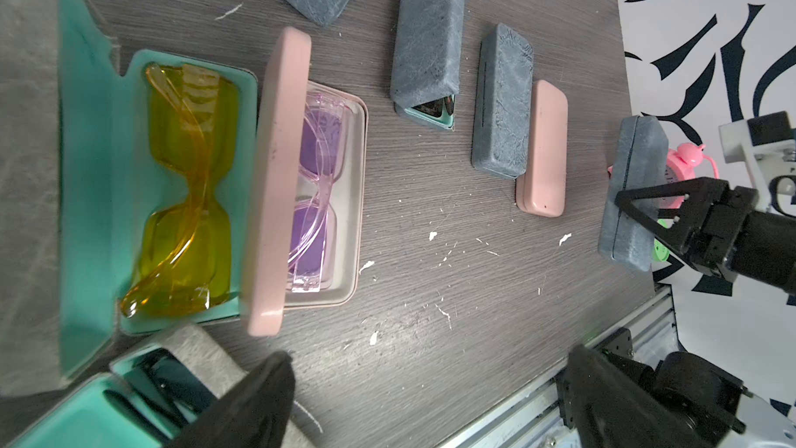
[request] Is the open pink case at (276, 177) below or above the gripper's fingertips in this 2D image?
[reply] Above.
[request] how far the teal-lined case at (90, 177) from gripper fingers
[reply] 20.4 centimeters.
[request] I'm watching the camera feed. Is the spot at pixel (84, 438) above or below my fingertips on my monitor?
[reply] Below.
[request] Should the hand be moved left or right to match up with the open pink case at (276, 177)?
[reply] Left.
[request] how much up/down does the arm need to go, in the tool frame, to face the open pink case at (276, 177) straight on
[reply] 2.9 centimeters up.
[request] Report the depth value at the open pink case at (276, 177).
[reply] 15.5 centimeters.
